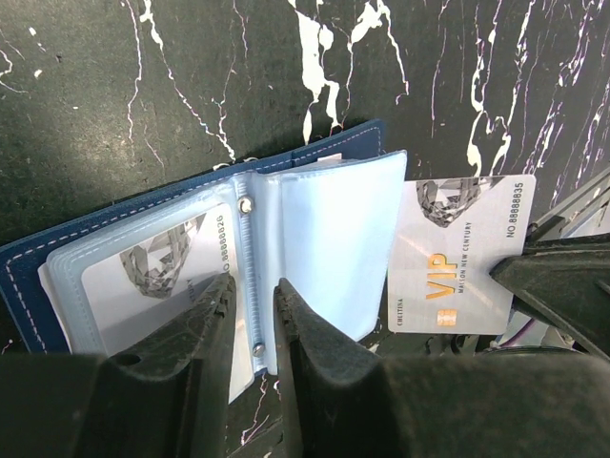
Going sideways from the left border of the picture to the wallet, would the path cross the pale credit card at (463, 218)'s horizontal position? Format: JSON

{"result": "no"}

Drawing a vertical divider line midway between the wallet and the pale credit card at (463, 218), which side of it is the pale credit card at (463, 218) on, left or right? Format: JSON

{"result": "right"}

